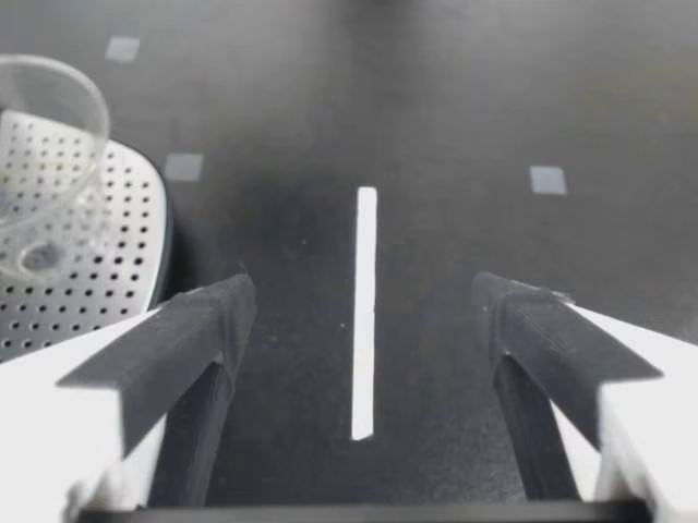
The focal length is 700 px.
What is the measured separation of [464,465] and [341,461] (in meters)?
0.055

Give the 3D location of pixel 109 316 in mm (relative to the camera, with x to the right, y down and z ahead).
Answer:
(-118, 27, 314)

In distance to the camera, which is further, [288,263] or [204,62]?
[204,62]

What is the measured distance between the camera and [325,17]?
0.463 meters

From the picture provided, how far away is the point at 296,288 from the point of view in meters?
0.354

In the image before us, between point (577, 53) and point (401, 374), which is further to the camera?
point (577, 53)

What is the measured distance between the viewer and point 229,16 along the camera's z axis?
46.0 cm

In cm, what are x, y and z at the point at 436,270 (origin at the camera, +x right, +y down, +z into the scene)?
(3.4, 0.7, 36.5)

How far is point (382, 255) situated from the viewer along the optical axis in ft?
1.205

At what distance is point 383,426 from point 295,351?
0.183ft

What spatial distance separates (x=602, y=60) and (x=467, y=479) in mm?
291

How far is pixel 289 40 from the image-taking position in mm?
451

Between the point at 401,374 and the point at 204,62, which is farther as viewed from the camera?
the point at 204,62

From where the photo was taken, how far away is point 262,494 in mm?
301

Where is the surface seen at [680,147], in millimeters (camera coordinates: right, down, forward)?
(186, -66, 418)

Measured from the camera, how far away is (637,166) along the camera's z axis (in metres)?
0.409

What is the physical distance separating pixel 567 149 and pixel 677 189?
6.6cm

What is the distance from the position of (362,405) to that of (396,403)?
16 millimetres

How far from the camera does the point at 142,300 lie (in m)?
0.318

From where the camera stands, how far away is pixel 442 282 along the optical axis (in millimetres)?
361

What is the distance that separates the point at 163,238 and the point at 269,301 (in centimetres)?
6.0
